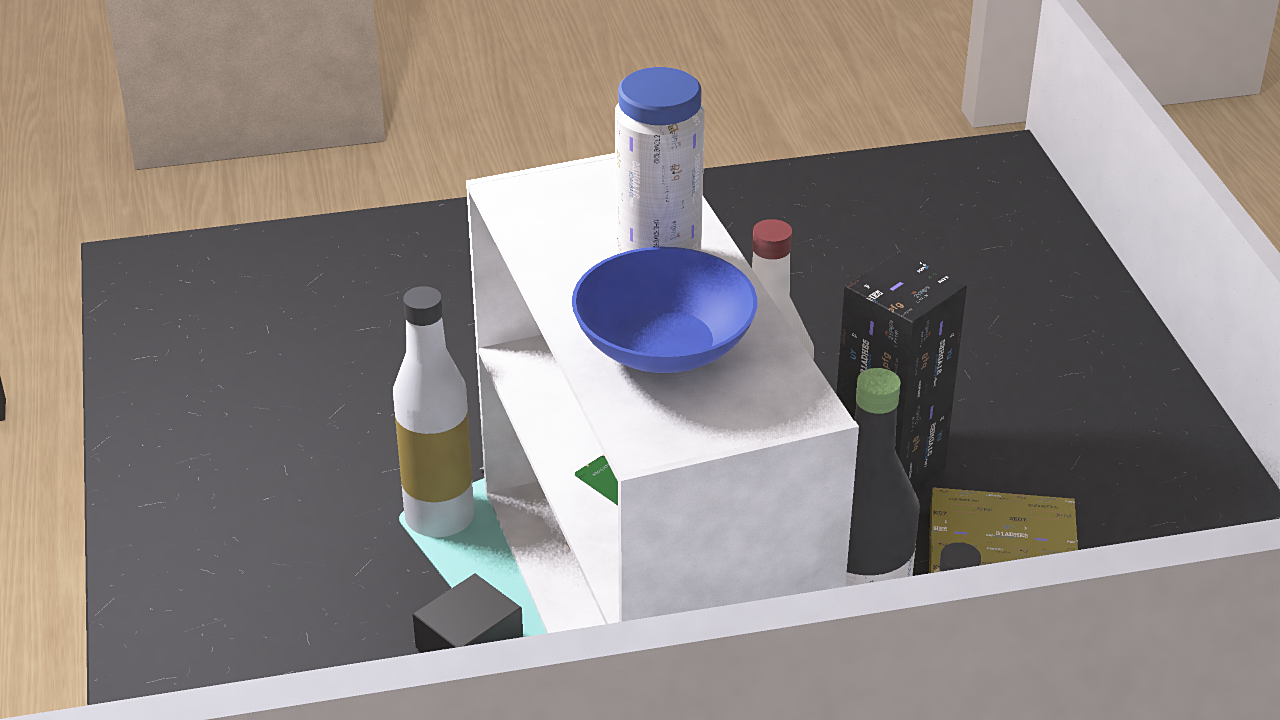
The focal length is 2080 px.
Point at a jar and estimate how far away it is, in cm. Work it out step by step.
Position in the image: (659, 160)
Opposite edges: (660, 67), (660, 246)
Size in the image = 246 − 67 = 179 px
Real size ≈ 12.6 cm
Depth = focal length × real size / size in the image = 2080 × 12.6 / 179 = 146.4 cm
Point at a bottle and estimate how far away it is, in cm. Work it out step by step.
Position in the image: (432, 424)
Opposite edges: (395, 414), (467, 409)
Size in the image = √((467 − 395)² + (414 − 409)²) = 72 px
Real size ≈ 5.9 cm
Depth = focal length × real size / size in the image = 2080 × 5.9 / 72 = 170.4 cm
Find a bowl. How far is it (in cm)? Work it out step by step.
Position in the image: (664, 308)
Opposite edges: (573, 310), (755, 310)
Size in the image = 755 − 573 = 182 px
Real size ≈ 12.5 cm
Depth = focal length × real size / size in the image = 2080 × 12.5 / 182 = 142.9 cm
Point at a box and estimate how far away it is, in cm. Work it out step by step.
Position in the image: (911, 343)
Opposite edges: (839, 362), (955, 376)
Size in the image = √((955 − 839)² + (376 − 362)²) = 117 px
Real size ≈ 10.0 cm
Depth = focal length × real size / size in the image = 2080 × 10.0 / 117 = 177.8 cm
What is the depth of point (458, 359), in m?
1.963
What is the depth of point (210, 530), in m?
1.776
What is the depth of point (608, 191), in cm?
160.0
